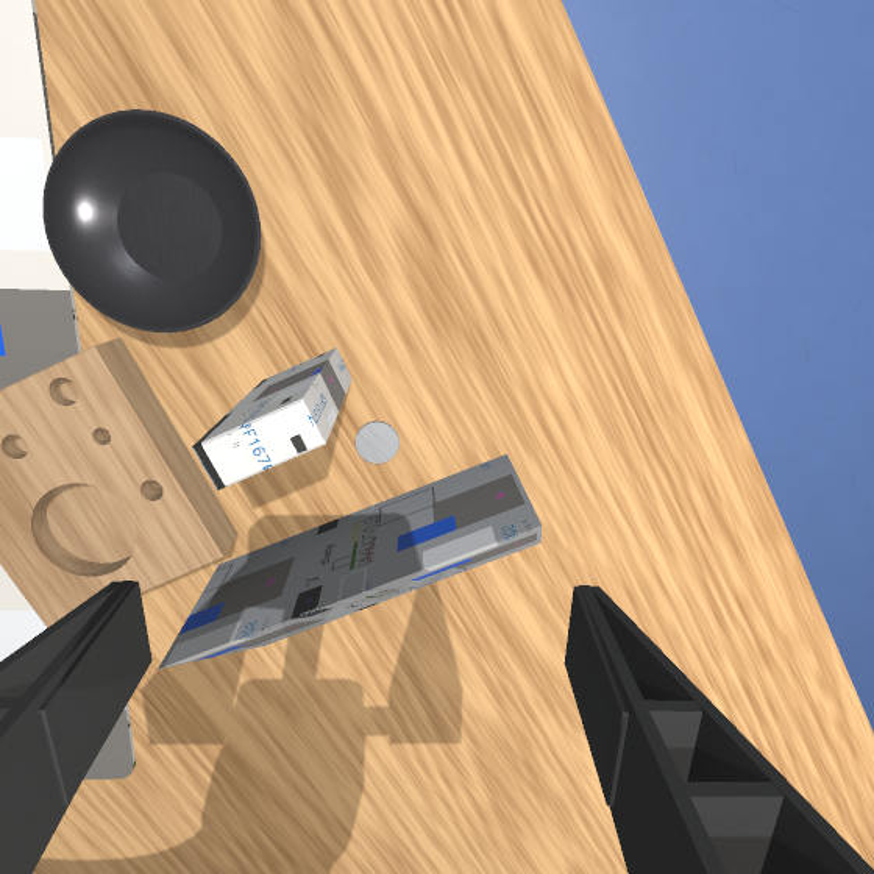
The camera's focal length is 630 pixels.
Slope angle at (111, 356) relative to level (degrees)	90
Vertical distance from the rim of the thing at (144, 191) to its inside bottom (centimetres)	2
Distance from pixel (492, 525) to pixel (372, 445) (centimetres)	8
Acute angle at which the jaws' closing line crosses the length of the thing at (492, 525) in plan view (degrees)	23
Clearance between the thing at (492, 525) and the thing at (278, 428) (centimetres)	6
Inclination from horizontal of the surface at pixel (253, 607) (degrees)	90
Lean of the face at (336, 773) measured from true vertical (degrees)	90
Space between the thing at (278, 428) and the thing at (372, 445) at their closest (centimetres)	2
